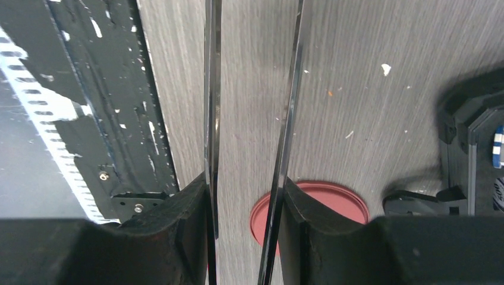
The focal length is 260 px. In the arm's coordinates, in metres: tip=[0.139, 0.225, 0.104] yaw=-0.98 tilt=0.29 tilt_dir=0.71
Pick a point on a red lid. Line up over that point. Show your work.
Red lid: pixel (331, 194)
Spot straight below the gripper: (249, 105)
Gap right in the picture: about 0.089 m
Gap up in the picture: about -0.098 m
Picture right, in the arm's axes = (cos(yaw), sin(yaw)) = (cos(-0.98), sin(-0.98)) = (0.557, -0.830)
Picture up, in the arm's axes = (-sin(yaw), cos(yaw)) = (0.830, 0.557)
Move = gap right * picture right + gap up * picture up = 0.089 * (0.557, -0.830) + (-0.098) * (0.830, 0.557) = (-0.032, -0.128) m
Target = tip + move = (0.139, 0.225) + (-0.032, -0.128) = (0.107, 0.097) m
Length of the move = sqrt((-0.032)^2 + (-0.128)^2) = 0.132 m
Lined up already (within 0.02 m)? 0.132 >= 0.02, so no
